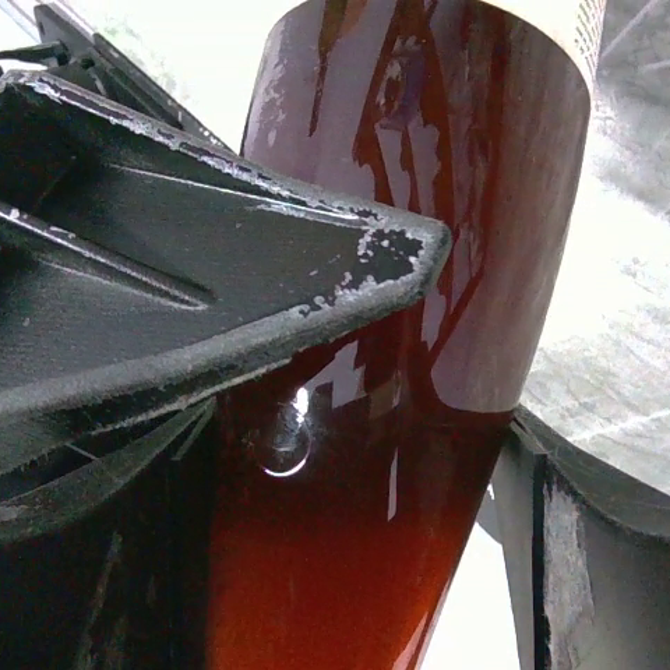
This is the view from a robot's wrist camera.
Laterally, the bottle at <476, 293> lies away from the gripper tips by 20 mm right.
